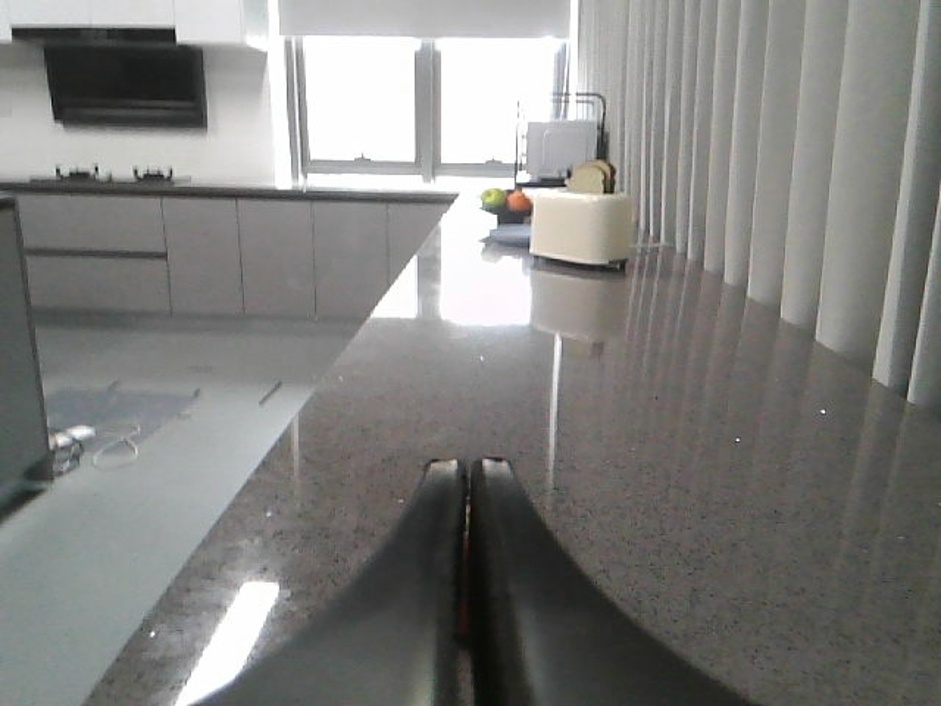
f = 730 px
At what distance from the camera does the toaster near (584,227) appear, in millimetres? 1563 millimetres
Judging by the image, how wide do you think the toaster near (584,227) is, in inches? 5.9 inches
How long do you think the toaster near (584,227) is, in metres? 0.232 metres
